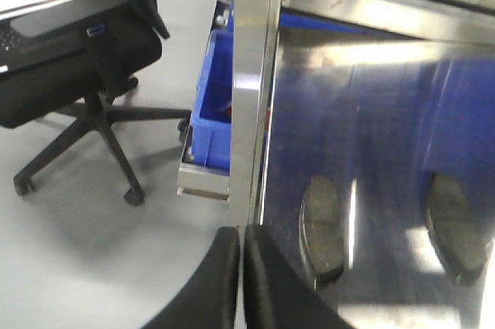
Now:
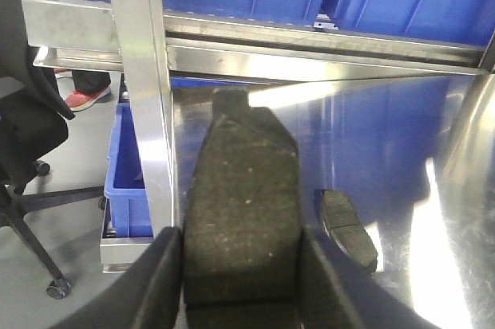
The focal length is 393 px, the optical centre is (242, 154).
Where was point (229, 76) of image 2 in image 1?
[345, 23]
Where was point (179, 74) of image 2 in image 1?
[290, 12]
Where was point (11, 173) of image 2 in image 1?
[106, 83]
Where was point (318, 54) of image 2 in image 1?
[455, 9]
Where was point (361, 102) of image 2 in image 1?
[494, 75]
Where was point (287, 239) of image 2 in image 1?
moved
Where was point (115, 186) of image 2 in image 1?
[201, 115]
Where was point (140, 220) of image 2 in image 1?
[219, 153]
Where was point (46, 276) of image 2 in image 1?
[125, 183]
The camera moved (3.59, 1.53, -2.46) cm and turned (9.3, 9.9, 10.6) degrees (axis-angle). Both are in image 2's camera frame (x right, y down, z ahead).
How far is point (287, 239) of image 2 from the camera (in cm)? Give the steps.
Match in image 1: it moved, so can't triangulate
Depth by eye ≈ 10.6 cm
